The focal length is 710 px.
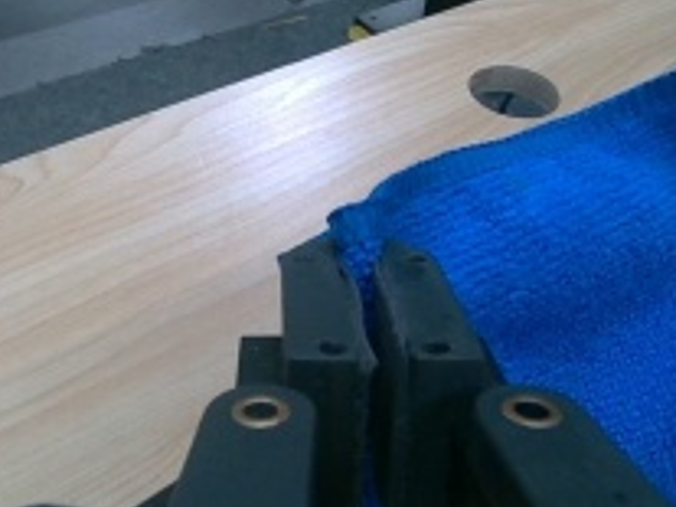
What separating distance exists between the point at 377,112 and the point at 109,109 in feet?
3.371

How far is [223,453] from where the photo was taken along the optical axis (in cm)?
6.4

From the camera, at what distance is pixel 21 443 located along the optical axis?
22.9 centimetres

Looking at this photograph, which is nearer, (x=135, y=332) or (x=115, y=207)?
(x=135, y=332)

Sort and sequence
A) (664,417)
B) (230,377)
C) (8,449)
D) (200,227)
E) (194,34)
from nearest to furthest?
(664,417) → (8,449) → (230,377) → (200,227) → (194,34)

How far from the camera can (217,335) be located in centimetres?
26.7

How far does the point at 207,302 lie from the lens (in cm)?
27.7

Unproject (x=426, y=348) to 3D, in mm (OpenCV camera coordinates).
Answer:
(10, 11, 80)

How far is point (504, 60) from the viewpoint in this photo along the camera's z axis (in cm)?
41.6

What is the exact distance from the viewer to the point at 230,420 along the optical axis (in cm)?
6.9

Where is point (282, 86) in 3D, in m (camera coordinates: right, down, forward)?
(-0.031, -0.090, 0.382)

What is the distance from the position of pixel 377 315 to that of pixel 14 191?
26.6 centimetres

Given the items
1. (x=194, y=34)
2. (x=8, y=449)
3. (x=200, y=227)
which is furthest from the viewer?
(x=194, y=34)

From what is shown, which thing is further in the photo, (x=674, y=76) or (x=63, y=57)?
(x=63, y=57)

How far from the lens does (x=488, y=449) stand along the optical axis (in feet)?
0.219

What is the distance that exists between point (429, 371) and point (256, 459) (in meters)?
0.023

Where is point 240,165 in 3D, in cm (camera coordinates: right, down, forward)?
(-4.7, -4.2, 33.5)

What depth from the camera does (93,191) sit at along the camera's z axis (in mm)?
315

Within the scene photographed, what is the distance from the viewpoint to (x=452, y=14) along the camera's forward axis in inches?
17.69

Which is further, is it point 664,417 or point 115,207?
point 115,207

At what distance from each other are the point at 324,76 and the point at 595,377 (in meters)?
0.288
